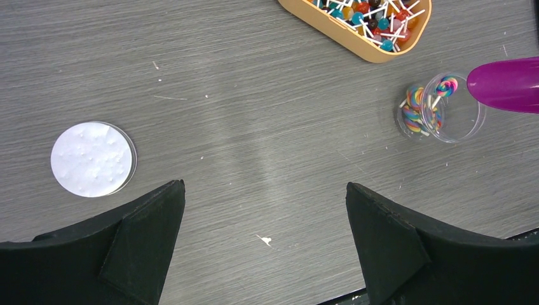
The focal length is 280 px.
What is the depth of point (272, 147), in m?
0.34
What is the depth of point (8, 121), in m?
0.29
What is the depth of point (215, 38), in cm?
32.9
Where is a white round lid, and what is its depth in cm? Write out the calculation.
Pixel: (92, 155)
Endpoints: (93, 122), (93, 197)
Apparent span = 197 − 122 = 75 px
Real span ≈ 8.2 cm
Distance = focal length × real span / apparent span = 280 × 8.2 / 75 = 30.6 cm
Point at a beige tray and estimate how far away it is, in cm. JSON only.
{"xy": [335, 33], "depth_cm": 32.8}
